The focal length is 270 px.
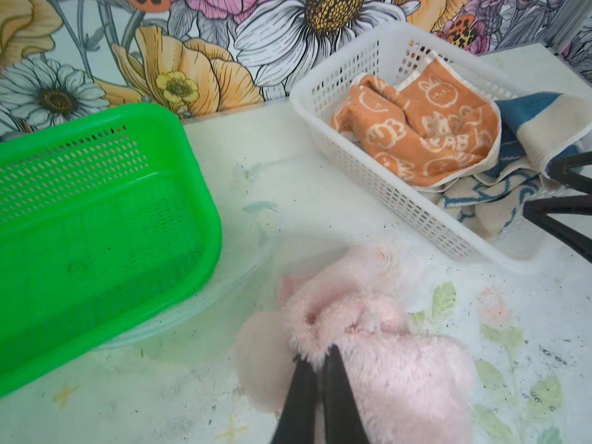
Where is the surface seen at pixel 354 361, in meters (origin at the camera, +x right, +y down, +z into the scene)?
(0.021, 0.046, 0.095)

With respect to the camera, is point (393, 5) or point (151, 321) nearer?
point (151, 321)

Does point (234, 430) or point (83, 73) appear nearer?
point (234, 430)

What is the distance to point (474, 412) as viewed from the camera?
11.12 inches

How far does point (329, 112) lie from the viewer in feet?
1.385

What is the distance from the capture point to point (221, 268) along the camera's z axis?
368 mm

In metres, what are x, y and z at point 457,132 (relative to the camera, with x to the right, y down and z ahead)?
(0.235, -0.122, 0.365)

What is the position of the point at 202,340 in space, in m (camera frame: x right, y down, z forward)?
(-0.108, 0.129, 0.334)

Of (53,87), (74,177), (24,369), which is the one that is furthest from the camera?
(53,87)

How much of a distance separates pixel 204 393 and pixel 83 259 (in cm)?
22.9

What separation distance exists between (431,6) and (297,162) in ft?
1.203

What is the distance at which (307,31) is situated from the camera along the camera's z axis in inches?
17.24

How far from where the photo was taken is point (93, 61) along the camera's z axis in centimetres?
40.2

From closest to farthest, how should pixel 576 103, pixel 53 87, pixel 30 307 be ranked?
pixel 576 103, pixel 30 307, pixel 53 87

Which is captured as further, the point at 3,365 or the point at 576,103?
the point at 3,365

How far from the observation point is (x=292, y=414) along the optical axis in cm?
6.8

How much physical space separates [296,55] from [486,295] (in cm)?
46.1

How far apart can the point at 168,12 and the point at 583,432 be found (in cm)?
68.6

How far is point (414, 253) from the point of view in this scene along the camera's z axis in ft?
1.187

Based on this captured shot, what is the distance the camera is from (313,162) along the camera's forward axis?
0.436 meters

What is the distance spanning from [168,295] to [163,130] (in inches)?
8.50

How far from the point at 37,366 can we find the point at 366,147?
39.5 cm

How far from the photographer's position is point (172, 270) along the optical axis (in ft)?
1.203
